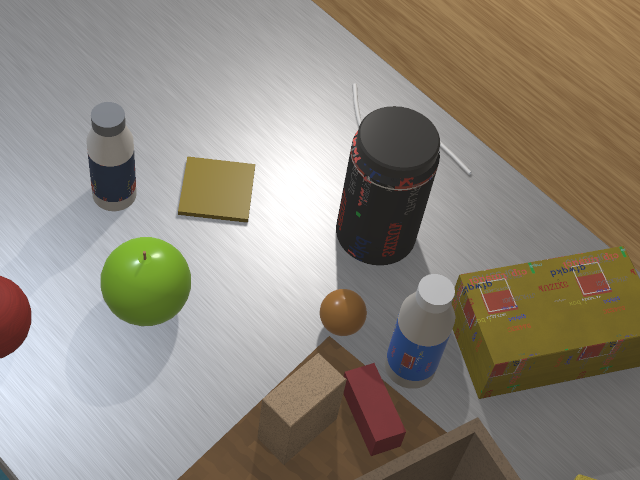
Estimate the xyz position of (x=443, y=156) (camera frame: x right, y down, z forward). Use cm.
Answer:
(12.8, -8.6, 116.6)

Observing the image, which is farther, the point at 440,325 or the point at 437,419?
the point at 437,419

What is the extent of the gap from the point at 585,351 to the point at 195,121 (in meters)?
0.457

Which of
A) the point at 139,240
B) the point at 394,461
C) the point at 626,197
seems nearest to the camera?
the point at 394,461

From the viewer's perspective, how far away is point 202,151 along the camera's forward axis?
1.138 m

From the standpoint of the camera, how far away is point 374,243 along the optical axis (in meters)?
1.044

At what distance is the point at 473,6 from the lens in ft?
4.168

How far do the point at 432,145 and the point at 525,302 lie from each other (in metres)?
0.162

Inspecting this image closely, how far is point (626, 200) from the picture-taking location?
1254 millimetres

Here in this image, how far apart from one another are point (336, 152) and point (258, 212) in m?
0.112

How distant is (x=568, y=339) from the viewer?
38.48 inches

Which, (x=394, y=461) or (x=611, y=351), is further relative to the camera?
(x=611, y=351)

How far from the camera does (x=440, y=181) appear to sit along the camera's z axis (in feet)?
3.762

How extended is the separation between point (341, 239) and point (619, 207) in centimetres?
37.3

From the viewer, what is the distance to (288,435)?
90.5cm

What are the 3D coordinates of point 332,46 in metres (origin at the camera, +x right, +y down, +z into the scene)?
(0.014, -0.213, 1.239)

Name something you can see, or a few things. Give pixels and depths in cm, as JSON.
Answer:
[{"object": "bottle", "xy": [421, 333], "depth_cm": 93.2}, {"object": "ball", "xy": [343, 312], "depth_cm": 99.8}]

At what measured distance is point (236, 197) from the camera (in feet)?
3.615
